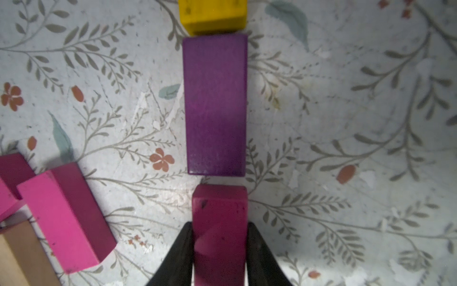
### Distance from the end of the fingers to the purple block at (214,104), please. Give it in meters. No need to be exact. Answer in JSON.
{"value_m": 0.07}

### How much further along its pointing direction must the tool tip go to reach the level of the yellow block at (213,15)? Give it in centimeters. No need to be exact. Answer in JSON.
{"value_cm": 2}

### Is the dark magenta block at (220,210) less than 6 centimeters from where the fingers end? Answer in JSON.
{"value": true}

